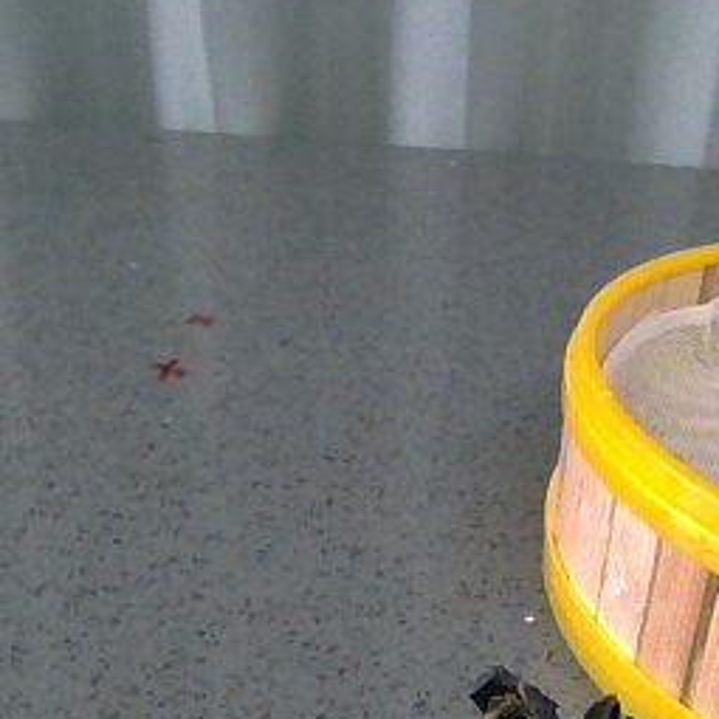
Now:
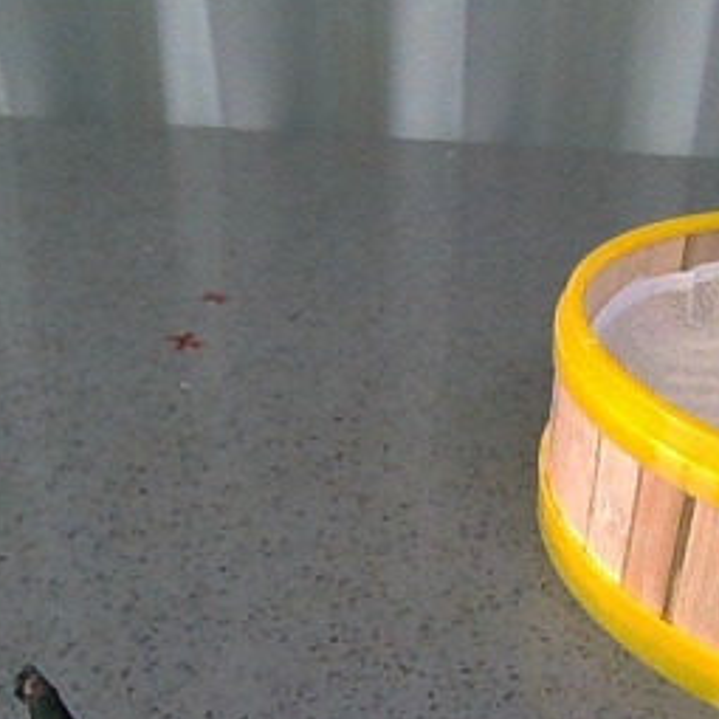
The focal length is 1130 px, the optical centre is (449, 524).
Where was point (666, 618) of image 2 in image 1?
[685, 702]
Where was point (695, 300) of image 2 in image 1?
[712, 334]
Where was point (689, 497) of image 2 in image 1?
[713, 575]
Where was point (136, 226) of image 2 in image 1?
[122, 240]
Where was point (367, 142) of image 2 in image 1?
[366, 149]
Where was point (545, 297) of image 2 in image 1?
[551, 322]
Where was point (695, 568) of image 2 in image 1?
[718, 651]
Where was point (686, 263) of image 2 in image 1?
[704, 296]
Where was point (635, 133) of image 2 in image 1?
[644, 142]
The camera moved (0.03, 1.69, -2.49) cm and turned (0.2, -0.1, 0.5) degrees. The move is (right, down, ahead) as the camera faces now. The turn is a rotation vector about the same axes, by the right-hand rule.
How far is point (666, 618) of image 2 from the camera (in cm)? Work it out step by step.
In image 1: (685, 702)
Lens distortion: small
Corrected for the turn = (685, 702) rotated by (-0.2, 0.1, -0.5) degrees = (689, 704)
Parallax in y = 704 − 618 = 86 px
Pixels from centre = 704 − 524 = 180 px
Depth = (focal length × move down − pixels from centre × move ahead) ÷ parallax = (1130 × 1.69 − 180 × (-2.49)) ÷ 86 = (1909.7 − (-448.2)) ÷ 86 = 2357.9 ÷ 86 = 27.4 cm
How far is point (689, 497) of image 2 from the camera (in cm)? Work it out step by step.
In image 1: (713, 575)
Lens distortion: small
Corrected for the turn = (713, 575) rotated by (-0.2, 0.1, -0.5) degrees = (716, 577)
Parallax in y = 577 − 497 = 80 px
Pixels from centre = 577 − 524 = 53 px
Depth = (focal length × move down − pixels from centre × move ahead) ÷ parallax = (1130 × 1.69 − 53 × (-2.49)) ÷ 80 = (1909.7 − (-131.97)) ÷ 80 = 2041.67 ÷ 80 = 25.5 cm
